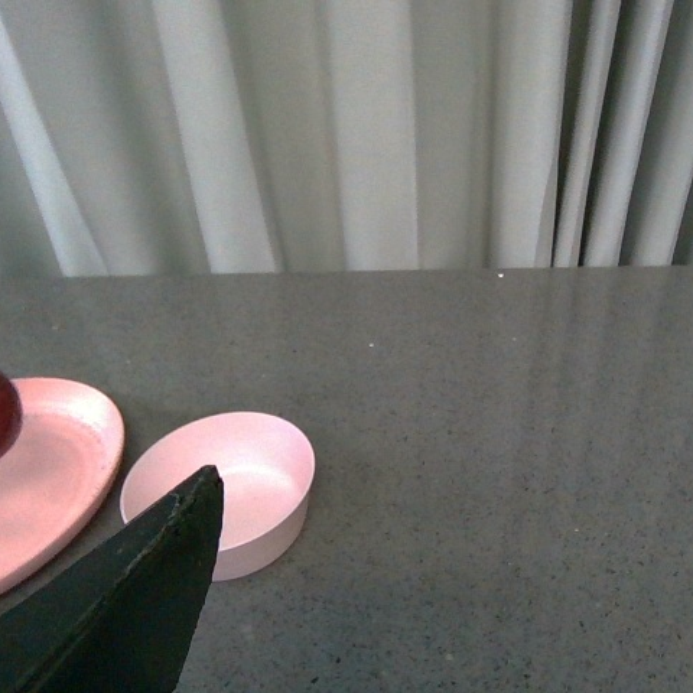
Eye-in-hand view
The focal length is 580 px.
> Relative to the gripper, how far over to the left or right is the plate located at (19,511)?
277 millimeters left.
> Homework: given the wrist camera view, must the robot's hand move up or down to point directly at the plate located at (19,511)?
Down.
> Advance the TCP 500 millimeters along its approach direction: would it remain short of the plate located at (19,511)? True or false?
False.
